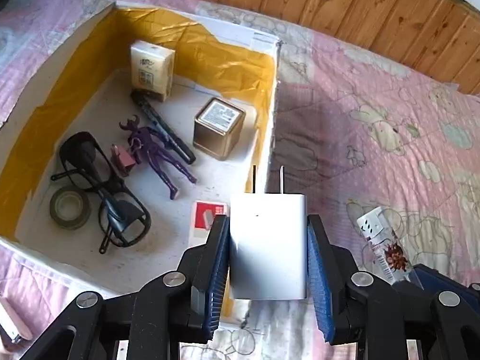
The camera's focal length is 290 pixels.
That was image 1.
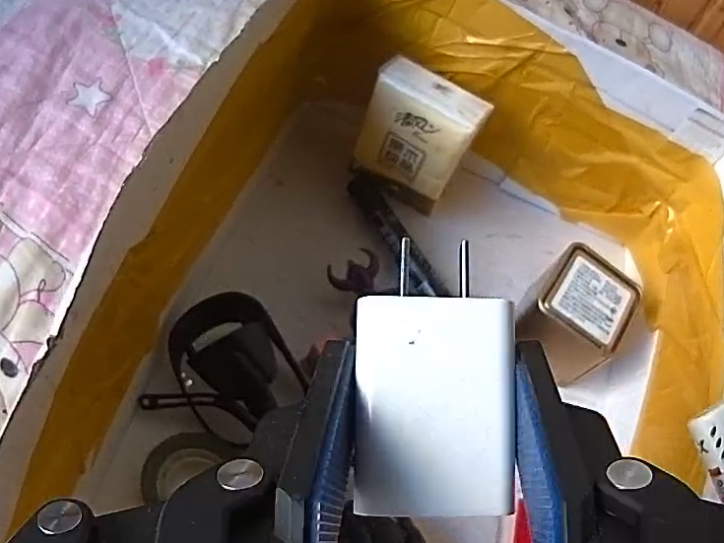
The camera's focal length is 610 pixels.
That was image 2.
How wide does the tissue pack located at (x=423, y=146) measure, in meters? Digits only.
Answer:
0.054
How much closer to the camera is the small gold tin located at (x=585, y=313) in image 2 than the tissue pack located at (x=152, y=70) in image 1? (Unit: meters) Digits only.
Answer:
0.065
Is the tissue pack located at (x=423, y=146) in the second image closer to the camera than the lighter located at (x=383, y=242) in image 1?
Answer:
no
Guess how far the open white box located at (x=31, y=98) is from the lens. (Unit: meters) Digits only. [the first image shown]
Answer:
0.208
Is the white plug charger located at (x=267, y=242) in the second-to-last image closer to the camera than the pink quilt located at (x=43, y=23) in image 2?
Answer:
yes
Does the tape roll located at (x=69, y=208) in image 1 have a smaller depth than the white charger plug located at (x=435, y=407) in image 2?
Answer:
no
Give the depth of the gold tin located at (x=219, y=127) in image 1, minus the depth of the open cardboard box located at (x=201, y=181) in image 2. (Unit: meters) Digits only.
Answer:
0.089
